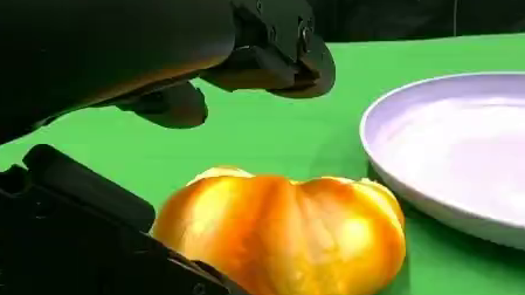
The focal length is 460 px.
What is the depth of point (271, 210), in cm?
16.1
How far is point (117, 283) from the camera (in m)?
0.092
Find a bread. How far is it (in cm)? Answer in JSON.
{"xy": [289, 247], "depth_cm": 15.4}
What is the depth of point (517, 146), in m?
0.275
